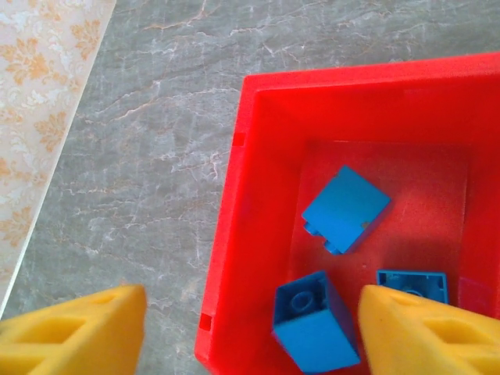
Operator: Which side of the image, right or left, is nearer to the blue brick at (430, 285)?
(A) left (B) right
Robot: B
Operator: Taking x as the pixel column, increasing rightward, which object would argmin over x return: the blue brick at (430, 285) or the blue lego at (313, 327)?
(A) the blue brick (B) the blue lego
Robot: B
